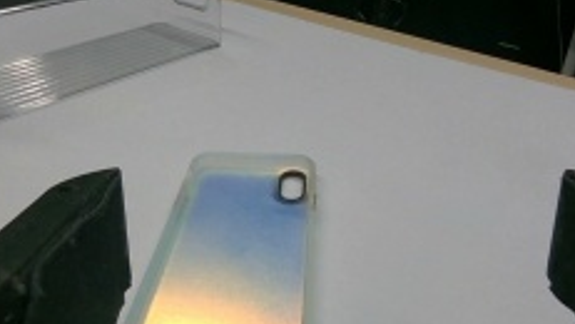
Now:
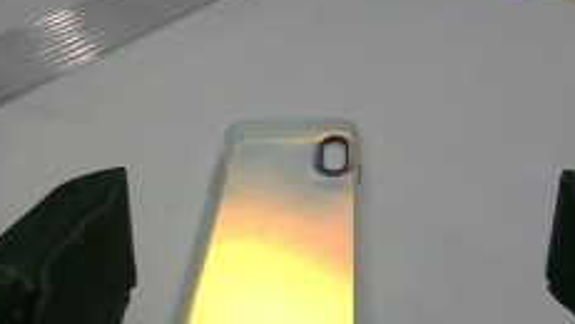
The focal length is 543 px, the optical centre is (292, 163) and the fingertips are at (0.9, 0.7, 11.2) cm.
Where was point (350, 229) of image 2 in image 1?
[303, 248]
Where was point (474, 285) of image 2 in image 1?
[419, 297]
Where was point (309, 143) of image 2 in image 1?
[269, 176]
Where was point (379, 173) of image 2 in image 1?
[333, 203]
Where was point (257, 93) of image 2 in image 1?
[223, 133]
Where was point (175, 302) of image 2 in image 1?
[131, 303]
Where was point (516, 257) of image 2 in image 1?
[460, 276]
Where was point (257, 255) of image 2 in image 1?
[214, 266]
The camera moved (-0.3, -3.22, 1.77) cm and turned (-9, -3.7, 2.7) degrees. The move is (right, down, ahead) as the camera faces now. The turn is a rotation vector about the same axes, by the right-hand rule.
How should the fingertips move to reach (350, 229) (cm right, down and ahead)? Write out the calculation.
In image 1: (303, 248)
Lens distortion: small
Without the rotation = (303, 248) rotated by (9, 3.7, -2.7) degrees = (340, 161)
Parallax in y = 161 - 229 = -68 px
Pixels from centre = 161 - 163 = -2 px
Depth = (focal length * move down - pixels from centre * move ahead) / parallax = (543 * (-3.22) - (-2) * 1.77) / (-68) = (-1748.46 - (-3.54)) / (-68) = -1744.92 / (-68) = 25.7 cm
Right of the camera = (x - centre x) * depth / focal length = (350 - 292) * 25.7 / 543 = 2.7 cm
Down from the camera = (y - centre y) * depth / focal length = (229 - 163) * 25.7 / 543 = 3.1 cm
Offset = (right, down, depth) - fingertips = (2.7, 3.1, 25.7) - (0.9, 0.7, 11.2) = (1.8, 2.4, 14.5) cm
Would the fingertips close on that exact spot? no
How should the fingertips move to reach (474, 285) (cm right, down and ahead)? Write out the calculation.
In image 1: (419, 297)
Lens distortion: small
Without the rotation = (419, 297) rotated by (9, 3.7, -2.7) degrees = (457, 204)
Parallax in y = 204 - 285 = -81 px
Pixels from centre = 204 - 163 = 41 px
Depth = (focal length * move down - pixels from centre * move ahead) / parallax = (543 * (-3.22) - 41 * 1.77) / (-81) = (-1748.46 - 72.57) / (-81) = -1821.03 / (-81) = 22.5 cm
Right of the camera = (x - centre x) * depth / focal length = (474 - 292) * 22.5 / 543 = 7.5 cm
Down from the camera = (y - centre y) * depth / focal length = (285 - 163) * 22.5 / 543 = 5.1 cm
Offset = (right, down, depth) - fingertips = (7.5, 5.1, 22.5) - (0.9, 0.7, 11.2) = (6.6, 4.4, 11.3) cm
Would the fingertips close on that exact spot? no
